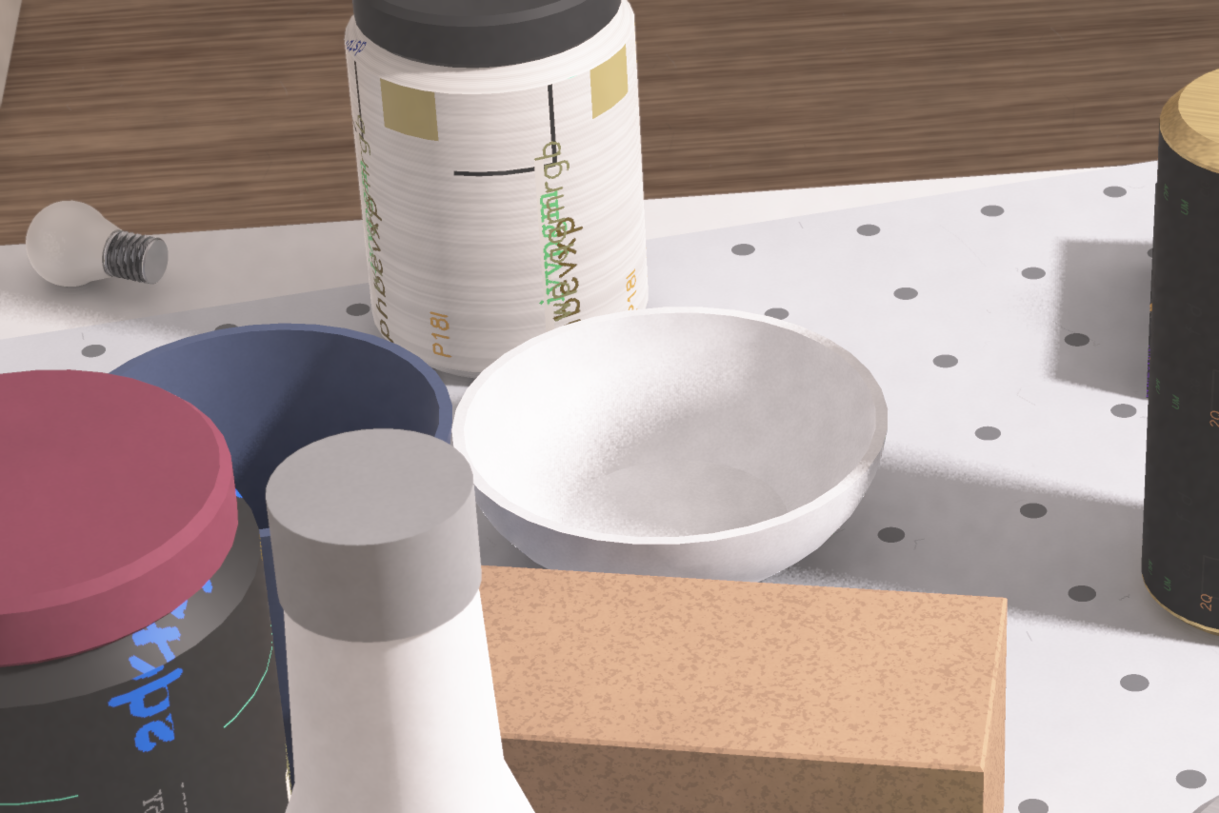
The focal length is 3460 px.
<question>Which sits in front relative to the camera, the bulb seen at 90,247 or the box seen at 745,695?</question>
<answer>The box</answer>
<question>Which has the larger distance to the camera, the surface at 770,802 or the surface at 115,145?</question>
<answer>The surface at 115,145</answer>
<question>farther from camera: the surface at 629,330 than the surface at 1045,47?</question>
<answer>No</answer>
